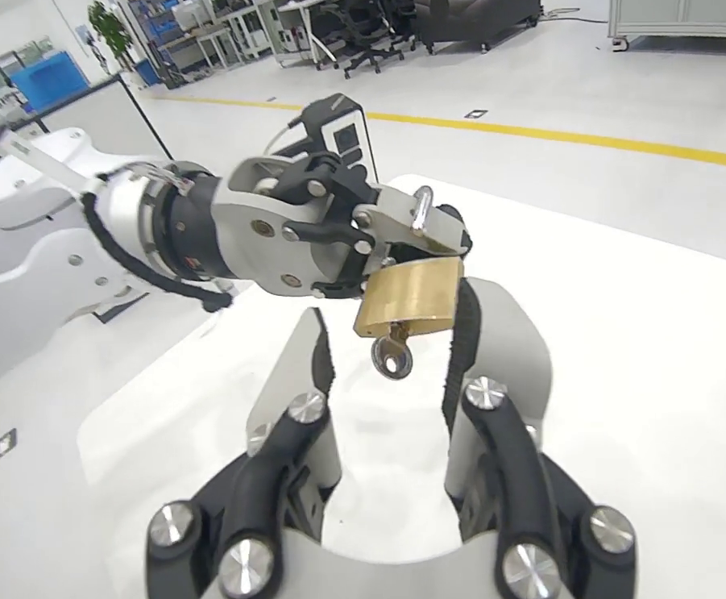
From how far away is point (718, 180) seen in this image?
4.503ft

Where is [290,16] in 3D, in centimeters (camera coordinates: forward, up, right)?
(450.2, 333.6, -82.9)

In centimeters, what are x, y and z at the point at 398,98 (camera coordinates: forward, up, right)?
(319.8, 167.6, 32.5)

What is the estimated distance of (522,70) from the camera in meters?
2.829

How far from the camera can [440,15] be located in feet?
11.775

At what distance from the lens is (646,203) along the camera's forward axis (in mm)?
1411

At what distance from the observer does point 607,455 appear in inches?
10.41

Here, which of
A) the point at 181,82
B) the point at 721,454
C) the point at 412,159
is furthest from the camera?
the point at 181,82

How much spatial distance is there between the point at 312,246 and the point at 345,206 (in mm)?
25

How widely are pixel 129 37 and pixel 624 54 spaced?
5.737 metres

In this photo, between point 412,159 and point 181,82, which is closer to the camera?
point 412,159

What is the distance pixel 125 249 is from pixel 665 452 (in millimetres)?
372

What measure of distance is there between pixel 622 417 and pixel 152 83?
270.36 inches

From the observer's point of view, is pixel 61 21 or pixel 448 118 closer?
pixel 448 118

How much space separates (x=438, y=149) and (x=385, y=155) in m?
0.348

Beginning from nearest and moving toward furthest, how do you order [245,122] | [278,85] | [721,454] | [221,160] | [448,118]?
1. [721,454]
2. [448,118]
3. [221,160]
4. [245,122]
5. [278,85]

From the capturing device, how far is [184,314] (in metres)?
1.838

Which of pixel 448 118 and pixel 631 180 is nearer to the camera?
pixel 631 180

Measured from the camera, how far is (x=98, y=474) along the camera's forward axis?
0.415 meters

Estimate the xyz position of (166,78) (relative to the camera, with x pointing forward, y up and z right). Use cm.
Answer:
(520.7, 299.5, -263.3)

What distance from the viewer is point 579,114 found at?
206.8cm

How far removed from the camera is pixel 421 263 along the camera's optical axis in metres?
0.173

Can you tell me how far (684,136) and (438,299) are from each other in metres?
2.187
